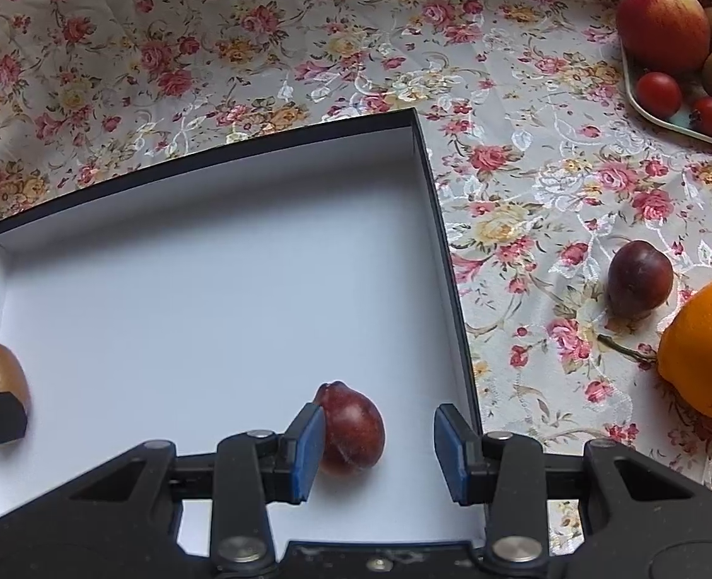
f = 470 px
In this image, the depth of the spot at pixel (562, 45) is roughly 0.313 m.
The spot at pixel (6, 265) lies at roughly 0.291 m from the camera.
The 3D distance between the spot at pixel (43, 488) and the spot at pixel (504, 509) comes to 0.282 m.
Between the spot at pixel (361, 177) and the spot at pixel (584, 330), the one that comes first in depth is the spot at pixel (584, 330).
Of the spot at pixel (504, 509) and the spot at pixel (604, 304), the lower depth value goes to the spot at pixel (504, 509).
